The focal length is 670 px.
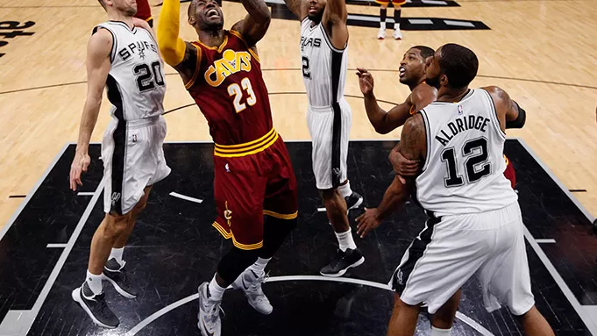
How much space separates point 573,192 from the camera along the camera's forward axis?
20.2 feet

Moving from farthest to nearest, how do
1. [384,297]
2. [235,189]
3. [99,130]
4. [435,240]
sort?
[99,130] > [384,297] > [235,189] > [435,240]

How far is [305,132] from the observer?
7499 mm

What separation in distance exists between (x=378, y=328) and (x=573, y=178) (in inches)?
123

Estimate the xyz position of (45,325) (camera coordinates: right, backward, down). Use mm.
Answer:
(-1671, -4364, 1035)

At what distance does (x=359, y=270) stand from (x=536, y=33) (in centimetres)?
830

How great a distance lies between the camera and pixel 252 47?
4.10 meters

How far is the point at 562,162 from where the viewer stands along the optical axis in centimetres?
678

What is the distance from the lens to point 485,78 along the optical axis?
9344 millimetres

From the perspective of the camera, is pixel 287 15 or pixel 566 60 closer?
pixel 566 60

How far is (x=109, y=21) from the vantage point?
4.26 meters

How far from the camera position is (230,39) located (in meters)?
3.92

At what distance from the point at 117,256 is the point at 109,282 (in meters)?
0.19

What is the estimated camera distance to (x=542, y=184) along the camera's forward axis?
6249 millimetres

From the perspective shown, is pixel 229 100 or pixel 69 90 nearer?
pixel 229 100

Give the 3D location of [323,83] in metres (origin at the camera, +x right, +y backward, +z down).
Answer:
(0.18, -4.94, -0.62)

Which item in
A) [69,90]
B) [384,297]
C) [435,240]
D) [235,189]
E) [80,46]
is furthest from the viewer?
[80,46]

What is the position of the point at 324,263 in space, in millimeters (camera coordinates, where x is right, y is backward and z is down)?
(197, -5051, 720)

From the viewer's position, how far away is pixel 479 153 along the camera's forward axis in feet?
10.5

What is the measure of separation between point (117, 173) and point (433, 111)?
213cm

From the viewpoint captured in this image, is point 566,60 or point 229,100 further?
point 566,60

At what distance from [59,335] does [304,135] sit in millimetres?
3812

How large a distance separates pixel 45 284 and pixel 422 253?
2.86 m
